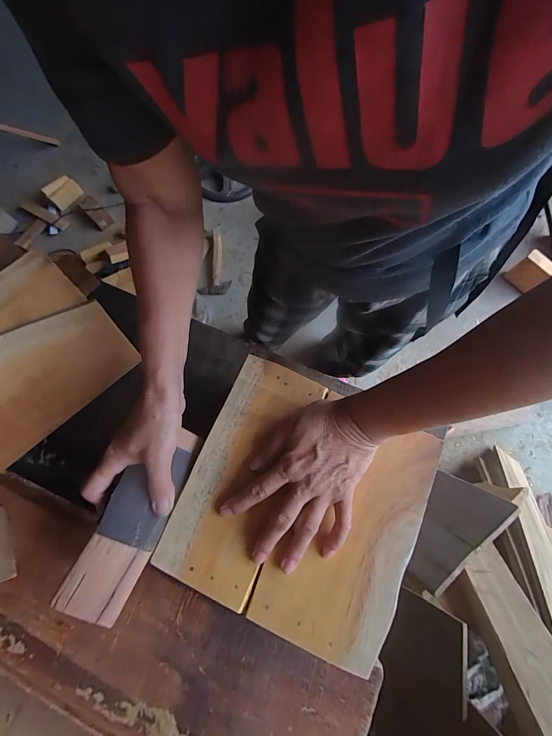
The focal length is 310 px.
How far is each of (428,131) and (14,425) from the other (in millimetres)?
487

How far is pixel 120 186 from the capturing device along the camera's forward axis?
294 mm

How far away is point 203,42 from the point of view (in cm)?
15.6

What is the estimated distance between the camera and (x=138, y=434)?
299 mm

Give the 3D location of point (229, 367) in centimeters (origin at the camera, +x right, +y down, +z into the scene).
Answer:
(-6.6, -0.1, 44.4)

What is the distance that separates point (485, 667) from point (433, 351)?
0.934 meters

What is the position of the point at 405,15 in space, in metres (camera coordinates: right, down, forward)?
(0.046, -0.126, 0.112)

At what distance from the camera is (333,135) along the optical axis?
6.24 inches

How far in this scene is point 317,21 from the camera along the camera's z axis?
0.410ft

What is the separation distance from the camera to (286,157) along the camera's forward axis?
182mm

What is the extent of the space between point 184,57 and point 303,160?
7.8cm

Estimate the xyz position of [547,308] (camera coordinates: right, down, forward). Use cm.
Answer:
(16.7, -3.7, 19.3)

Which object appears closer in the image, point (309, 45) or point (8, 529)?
point (309, 45)

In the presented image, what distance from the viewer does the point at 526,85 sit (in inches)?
4.71

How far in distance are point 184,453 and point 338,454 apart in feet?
0.525

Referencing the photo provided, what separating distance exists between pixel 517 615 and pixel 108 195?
1962 millimetres

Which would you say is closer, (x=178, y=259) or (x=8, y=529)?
(x=178, y=259)

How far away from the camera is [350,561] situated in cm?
29.7

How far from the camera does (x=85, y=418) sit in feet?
1.346

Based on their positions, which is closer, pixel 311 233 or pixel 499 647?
pixel 311 233

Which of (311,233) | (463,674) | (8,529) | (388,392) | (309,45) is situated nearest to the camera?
(309,45)

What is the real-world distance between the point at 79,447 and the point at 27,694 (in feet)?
0.811

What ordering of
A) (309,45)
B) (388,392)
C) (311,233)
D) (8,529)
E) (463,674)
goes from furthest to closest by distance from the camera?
(463,674)
(8,529)
(311,233)
(388,392)
(309,45)
